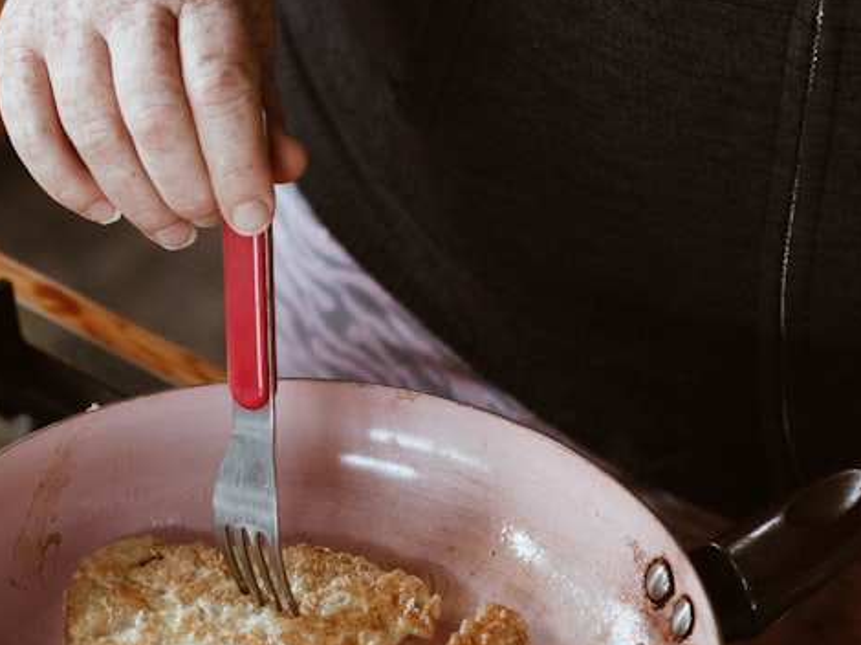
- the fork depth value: 89.6 cm
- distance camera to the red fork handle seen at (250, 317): 86.5 cm
